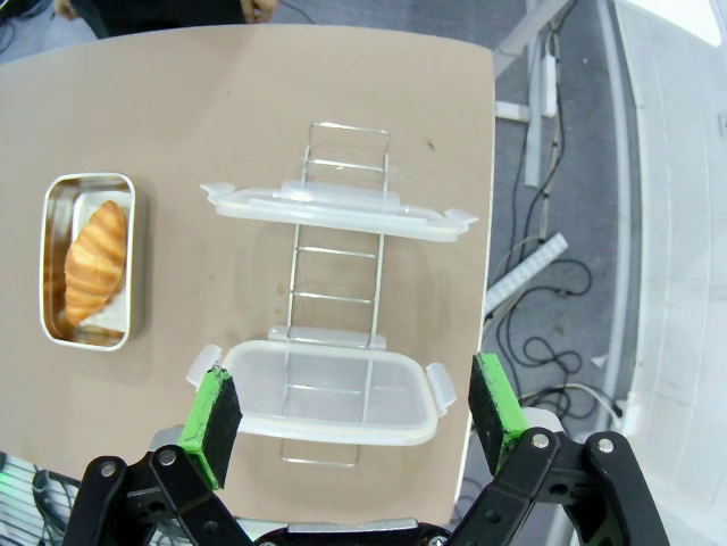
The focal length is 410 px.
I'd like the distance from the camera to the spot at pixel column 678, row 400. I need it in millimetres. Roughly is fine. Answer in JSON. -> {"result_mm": 1236}
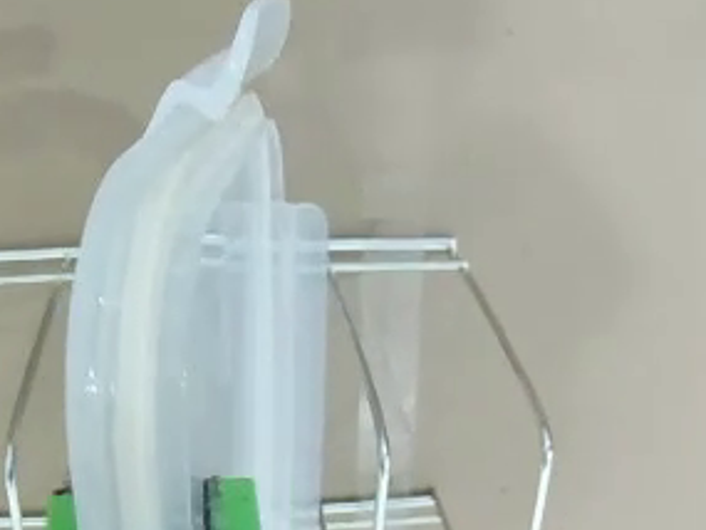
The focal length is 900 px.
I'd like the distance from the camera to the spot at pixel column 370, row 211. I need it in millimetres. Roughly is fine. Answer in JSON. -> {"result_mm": 251}
